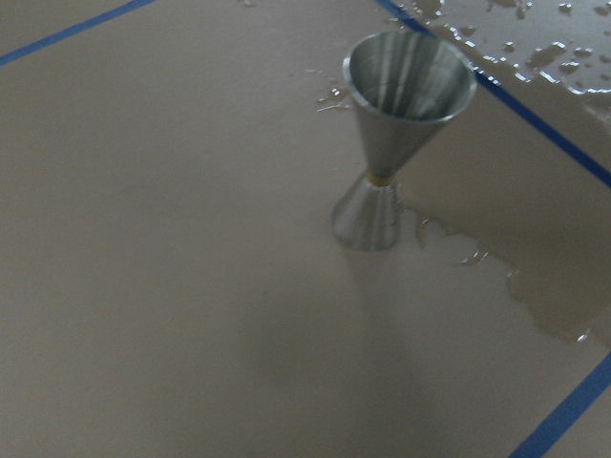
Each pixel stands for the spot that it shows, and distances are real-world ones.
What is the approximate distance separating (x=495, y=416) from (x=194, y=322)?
0.164 metres

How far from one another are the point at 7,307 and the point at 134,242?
7.5 cm

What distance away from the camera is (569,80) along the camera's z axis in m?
0.330

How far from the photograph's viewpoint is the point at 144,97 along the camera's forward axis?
0.314 m

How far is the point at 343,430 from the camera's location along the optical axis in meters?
0.221

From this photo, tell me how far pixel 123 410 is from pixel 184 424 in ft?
0.105

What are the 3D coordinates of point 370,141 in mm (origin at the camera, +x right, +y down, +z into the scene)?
(30, -41, 204)

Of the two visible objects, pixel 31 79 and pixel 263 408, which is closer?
pixel 263 408

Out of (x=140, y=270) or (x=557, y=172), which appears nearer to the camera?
(x=140, y=270)

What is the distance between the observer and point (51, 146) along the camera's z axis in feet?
0.965

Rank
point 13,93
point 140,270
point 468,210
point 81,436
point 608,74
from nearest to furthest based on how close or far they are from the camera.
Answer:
point 81,436, point 140,270, point 468,210, point 13,93, point 608,74

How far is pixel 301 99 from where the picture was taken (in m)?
0.317

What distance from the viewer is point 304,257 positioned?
262 mm

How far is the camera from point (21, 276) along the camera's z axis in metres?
0.254

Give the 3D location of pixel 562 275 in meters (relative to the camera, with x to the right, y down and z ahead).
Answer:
(0.151, 0.026, 0.260)

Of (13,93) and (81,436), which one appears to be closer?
(81,436)

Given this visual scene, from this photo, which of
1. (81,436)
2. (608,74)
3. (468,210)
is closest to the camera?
(81,436)

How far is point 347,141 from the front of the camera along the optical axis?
0.301 metres

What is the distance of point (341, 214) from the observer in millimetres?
270

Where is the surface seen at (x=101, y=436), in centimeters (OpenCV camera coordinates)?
(-10.0, 10.1, 21.7)

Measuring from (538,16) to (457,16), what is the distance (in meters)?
0.068

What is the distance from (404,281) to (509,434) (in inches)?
3.65

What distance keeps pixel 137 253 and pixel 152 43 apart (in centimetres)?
17.6
